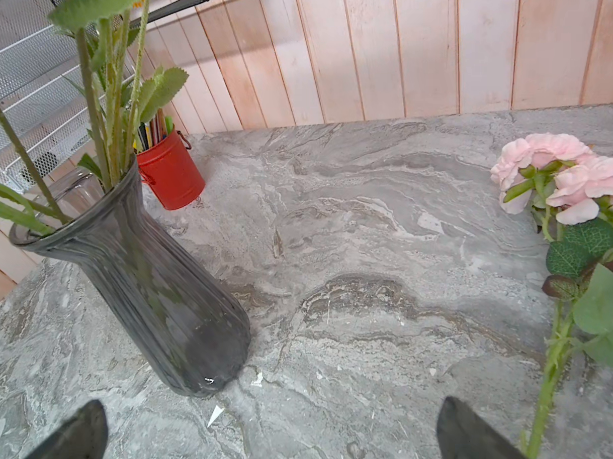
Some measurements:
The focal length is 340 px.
Question: Is the vase located at (185,322) located at the right of the gripper, in this picture?
Answer: no

Question: Would the hand remain short of the vase located at (185,322) following a 31 cm forward move along its axis?
Answer: no

